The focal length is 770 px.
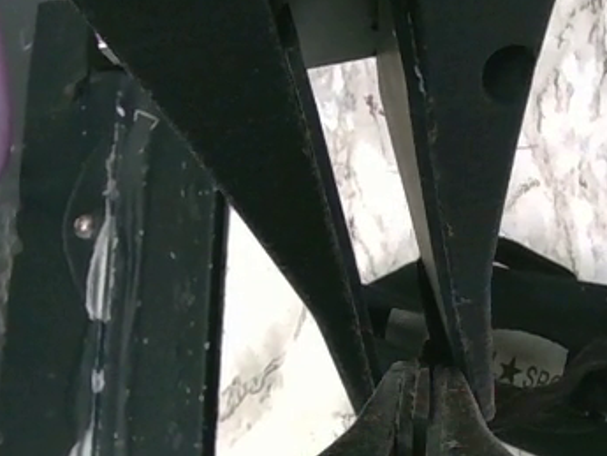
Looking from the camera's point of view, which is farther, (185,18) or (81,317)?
(81,317)

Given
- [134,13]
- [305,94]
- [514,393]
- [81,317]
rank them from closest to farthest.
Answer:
1. [134,13]
2. [305,94]
3. [514,393]
4. [81,317]

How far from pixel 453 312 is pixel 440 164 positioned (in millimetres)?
31

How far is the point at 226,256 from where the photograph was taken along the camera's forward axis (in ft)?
1.28

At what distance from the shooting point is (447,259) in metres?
0.12

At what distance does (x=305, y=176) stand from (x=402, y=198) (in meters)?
0.25

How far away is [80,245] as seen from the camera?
430 mm

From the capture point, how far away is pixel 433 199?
4.56 inches

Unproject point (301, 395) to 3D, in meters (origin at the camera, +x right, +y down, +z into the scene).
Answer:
(0.000, 0.077, 0.355)

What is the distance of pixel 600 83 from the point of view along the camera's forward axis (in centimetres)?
32.0

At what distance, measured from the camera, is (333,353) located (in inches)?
5.29

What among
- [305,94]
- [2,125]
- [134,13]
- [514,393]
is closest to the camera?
[134,13]

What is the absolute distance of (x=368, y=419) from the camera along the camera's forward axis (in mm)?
108

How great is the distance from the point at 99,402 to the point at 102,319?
4.2 centimetres

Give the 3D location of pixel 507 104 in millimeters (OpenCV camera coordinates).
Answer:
(29, -17, 106)

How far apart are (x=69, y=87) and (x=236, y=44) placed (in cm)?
38.2

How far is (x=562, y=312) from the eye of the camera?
0.26m

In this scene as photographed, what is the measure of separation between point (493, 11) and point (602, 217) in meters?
0.24

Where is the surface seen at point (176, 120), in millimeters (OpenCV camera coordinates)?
(-15, -13, 102)

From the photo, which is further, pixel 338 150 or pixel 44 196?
pixel 44 196

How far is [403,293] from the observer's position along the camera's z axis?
29.4cm

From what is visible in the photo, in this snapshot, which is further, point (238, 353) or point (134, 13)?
point (238, 353)

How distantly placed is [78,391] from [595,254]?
10.50 inches
